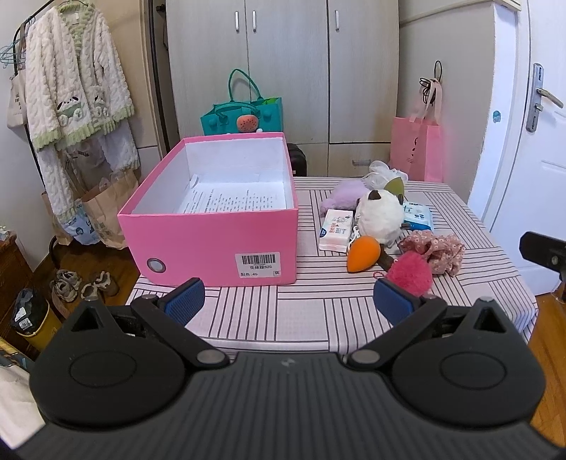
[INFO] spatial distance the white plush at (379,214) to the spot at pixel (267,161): 0.258 m
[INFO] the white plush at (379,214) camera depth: 0.353 m
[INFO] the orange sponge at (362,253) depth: 0.329 m
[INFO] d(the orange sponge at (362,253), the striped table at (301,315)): 0.113 m
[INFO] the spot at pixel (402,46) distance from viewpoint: 0.996 m
